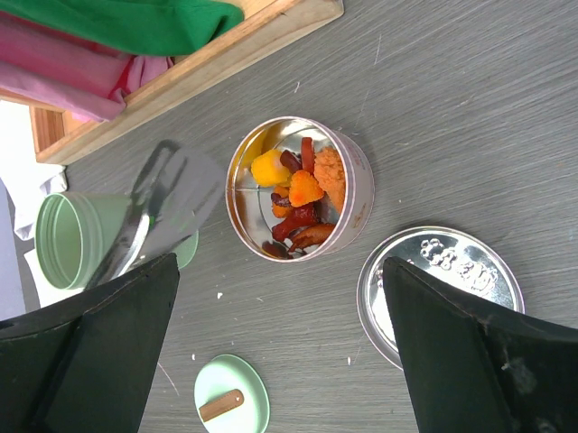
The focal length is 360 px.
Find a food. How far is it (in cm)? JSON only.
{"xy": [330, 173], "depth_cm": 32.4}
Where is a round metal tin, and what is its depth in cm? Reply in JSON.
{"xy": [452, 256], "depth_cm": 30.9}
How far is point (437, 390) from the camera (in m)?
0.10
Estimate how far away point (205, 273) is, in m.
0.47
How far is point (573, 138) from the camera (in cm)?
26.4
